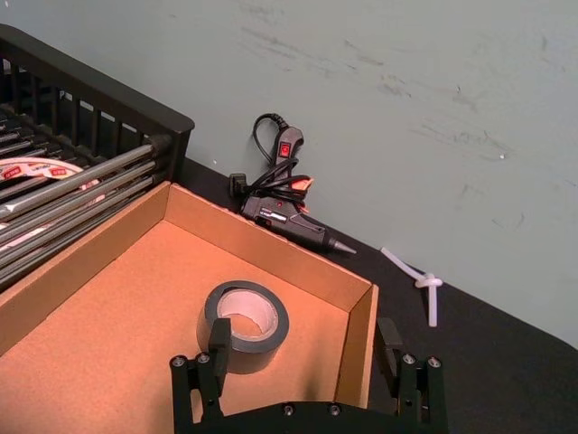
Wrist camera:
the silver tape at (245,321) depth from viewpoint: 269 mm.
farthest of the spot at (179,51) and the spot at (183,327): The spot at (179,51).
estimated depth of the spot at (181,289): 271 mm.
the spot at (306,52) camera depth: 332 mm.
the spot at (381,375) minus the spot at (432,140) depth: -59 mm.
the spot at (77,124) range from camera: 318 mm.
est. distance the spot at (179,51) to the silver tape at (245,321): 286 mm.
